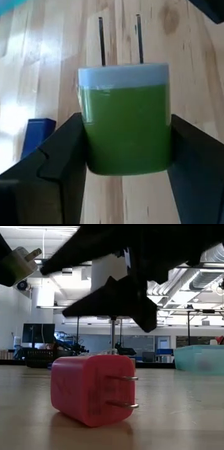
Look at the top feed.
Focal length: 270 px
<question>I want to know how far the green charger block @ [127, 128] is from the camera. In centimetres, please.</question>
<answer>8.2cm</answer>
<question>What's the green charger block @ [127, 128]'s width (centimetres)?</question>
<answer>2.7cm</answer>
